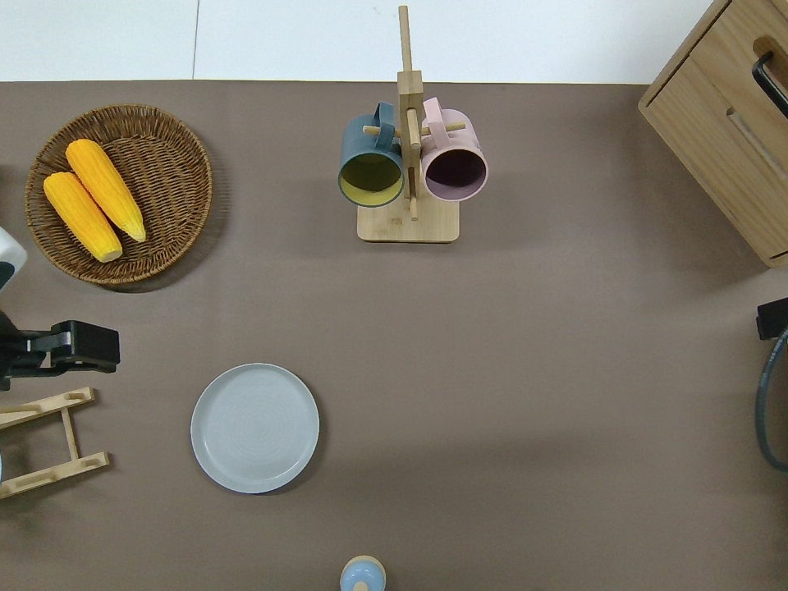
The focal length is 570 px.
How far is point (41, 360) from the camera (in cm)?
42.2
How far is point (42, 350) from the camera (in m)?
0.418
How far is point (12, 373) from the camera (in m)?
0.418
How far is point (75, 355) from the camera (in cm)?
42.0
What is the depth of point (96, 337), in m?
0.442
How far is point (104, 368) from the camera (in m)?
0.492
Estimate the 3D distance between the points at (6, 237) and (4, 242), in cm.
0.6
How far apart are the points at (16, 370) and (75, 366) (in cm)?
4.0
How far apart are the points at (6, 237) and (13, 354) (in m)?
0.097
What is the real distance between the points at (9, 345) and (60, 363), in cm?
5.8
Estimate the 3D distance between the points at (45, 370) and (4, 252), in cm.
13.5
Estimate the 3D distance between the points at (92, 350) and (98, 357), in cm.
0.9
